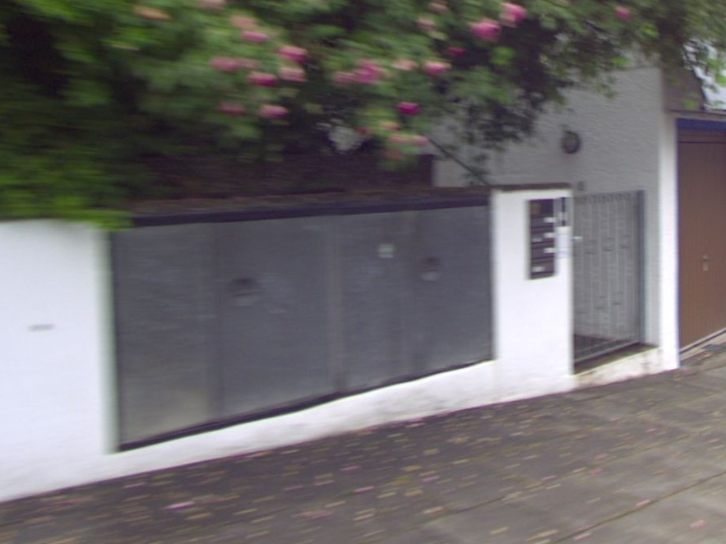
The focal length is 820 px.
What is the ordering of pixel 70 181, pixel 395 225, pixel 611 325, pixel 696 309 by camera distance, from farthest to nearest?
1. pixel 696 309
2. pixel 611 325
3. pixel 395 225
4. pixel 70 181

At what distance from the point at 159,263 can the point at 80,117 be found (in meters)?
0.79

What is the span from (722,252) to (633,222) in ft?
6.84

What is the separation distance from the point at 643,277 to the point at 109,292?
4.58m

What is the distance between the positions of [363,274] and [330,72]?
137cm

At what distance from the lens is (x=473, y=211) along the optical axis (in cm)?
558

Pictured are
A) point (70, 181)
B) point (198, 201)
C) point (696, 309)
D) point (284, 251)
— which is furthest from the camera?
point (696, 309)

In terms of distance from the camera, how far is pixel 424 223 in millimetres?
5329

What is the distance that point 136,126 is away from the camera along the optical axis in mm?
4377

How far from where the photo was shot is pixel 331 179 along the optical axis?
537 centimetres

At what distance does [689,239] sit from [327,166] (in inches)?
174

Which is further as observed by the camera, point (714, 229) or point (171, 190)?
point (714, 229)

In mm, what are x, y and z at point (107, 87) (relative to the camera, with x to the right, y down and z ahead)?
(-1181, -849, 4088)

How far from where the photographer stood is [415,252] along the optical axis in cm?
532

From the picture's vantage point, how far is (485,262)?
5.66 m

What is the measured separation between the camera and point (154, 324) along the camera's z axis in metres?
4.45

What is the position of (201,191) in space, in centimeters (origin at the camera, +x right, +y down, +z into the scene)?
(-89, -44, 482)

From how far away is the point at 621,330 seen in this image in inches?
290

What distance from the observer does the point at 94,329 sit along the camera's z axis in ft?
14.3

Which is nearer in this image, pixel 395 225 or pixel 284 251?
pixel 284 251

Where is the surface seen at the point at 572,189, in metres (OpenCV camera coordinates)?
(1.63, -0.62, 6.18)

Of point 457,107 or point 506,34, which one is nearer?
point 457,107

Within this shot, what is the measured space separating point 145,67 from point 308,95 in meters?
1.52
